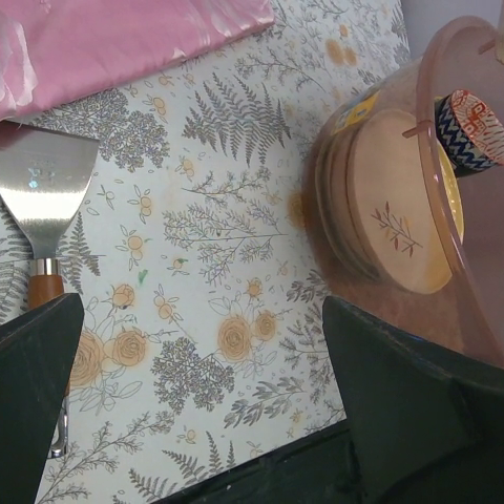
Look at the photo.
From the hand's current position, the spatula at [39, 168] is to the left.
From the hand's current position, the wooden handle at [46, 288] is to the left.
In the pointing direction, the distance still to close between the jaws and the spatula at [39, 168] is 150 mm.
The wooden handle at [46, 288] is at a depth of 263 mm.
